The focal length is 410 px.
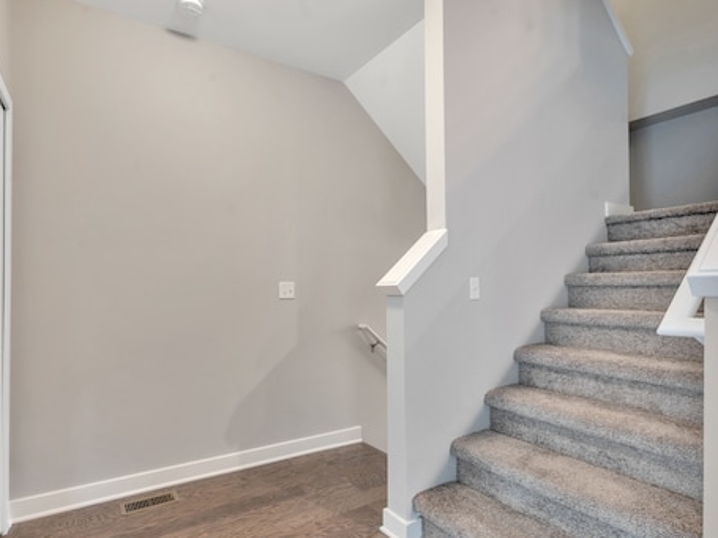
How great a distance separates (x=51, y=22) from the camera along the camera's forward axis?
204 centimetres

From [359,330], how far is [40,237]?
2121 mm

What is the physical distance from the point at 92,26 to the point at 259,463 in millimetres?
2770

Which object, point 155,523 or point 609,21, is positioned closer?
point 155,523

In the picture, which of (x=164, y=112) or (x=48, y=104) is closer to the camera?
(x=48, y=104)

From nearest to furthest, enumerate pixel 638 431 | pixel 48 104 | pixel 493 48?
pixel 638 431 → pixel 48 104 → pixel 493 48

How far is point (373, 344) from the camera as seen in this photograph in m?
3.18

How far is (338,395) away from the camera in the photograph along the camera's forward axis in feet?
9.82

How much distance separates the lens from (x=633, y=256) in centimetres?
270

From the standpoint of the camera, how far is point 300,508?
2.08m

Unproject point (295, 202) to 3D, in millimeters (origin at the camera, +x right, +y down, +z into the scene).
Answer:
(-463, -453, 2860)

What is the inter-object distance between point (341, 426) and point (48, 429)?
1861mm

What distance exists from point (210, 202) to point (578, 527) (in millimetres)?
2406

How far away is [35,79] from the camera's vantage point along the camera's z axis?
1.98 m

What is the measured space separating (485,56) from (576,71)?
0.93 metres

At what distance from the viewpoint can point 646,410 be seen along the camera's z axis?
1.91 metres

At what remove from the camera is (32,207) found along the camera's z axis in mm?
1933

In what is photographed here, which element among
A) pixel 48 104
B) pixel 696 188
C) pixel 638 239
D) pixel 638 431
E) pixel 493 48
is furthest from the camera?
pixel 696 188

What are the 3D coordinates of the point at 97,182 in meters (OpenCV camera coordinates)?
(-1.45, -0.48, 2.12)

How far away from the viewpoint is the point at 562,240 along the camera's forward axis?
2713mm

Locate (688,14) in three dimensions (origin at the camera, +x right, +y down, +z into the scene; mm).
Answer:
(2467, -1922, 3624)

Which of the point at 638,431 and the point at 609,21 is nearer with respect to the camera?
the point at 638,431

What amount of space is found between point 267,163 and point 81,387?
176 cm
